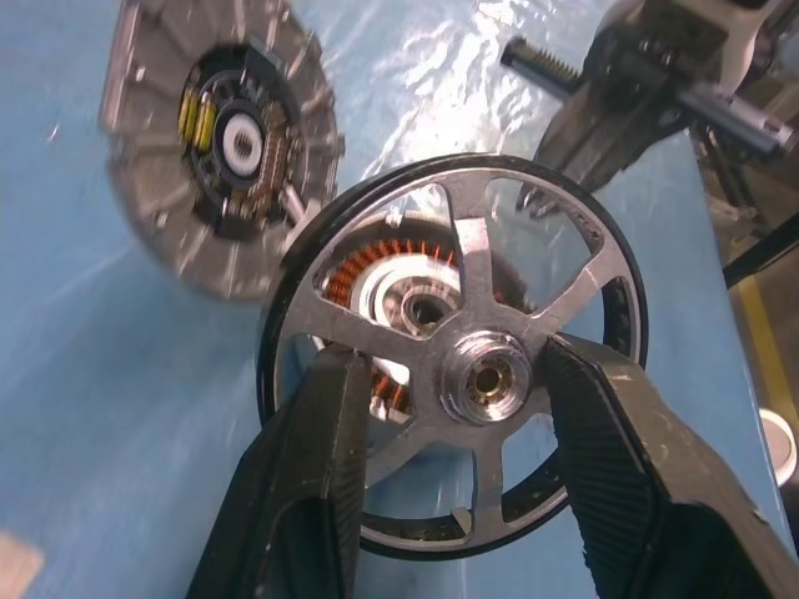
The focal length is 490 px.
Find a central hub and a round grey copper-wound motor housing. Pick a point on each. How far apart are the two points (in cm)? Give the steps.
Central hub: pixel (487, 379), depth ≈ 9.7 cm
Round grey copper-wound motor housing: pixel (176, 192), depth ≈ 11.6 cm
Difference across the image ≈ 8.2 cm
Depth difference = 11.6 - 9.7 = 1.9 cm
Total distance = √(difference across the image² + depth difference²) = √(8.2² + 1.9²) = 8.4 cm
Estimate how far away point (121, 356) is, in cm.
16.7
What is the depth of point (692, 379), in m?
0.262
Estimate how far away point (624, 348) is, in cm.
11.3
